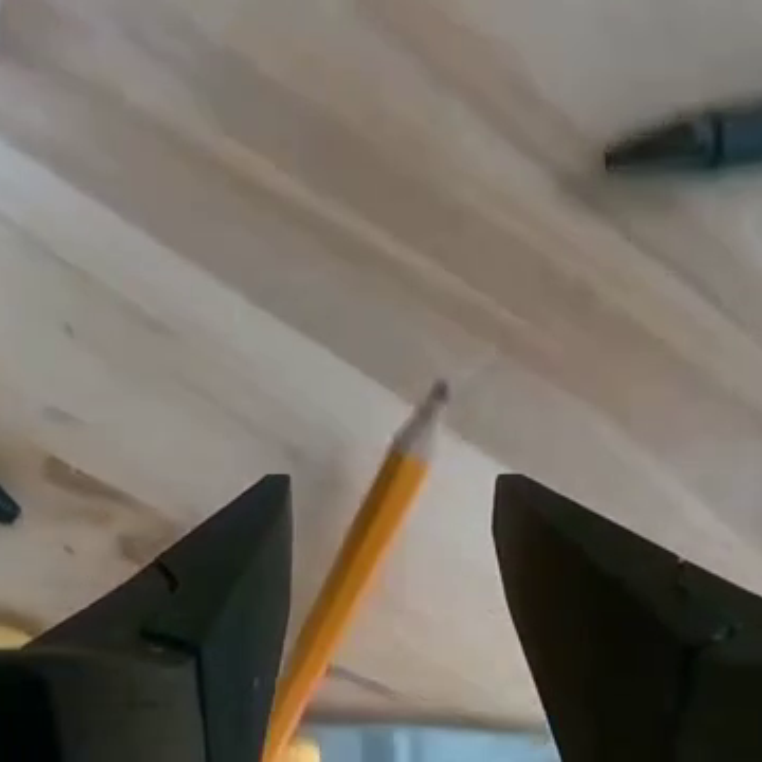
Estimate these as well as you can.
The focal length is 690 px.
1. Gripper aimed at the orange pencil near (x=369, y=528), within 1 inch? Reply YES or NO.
YES
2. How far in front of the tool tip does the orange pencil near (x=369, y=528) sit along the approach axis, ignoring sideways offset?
Still 10 millimetres.
